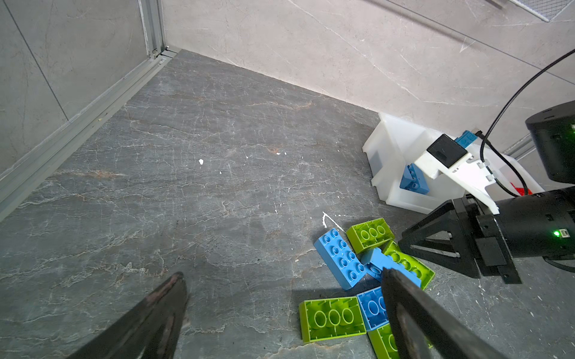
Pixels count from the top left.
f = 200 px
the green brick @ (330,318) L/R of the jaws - Right
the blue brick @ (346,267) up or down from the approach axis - Down
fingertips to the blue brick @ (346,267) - 18.0 cm
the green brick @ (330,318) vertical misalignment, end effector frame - Down by 14.2 cm
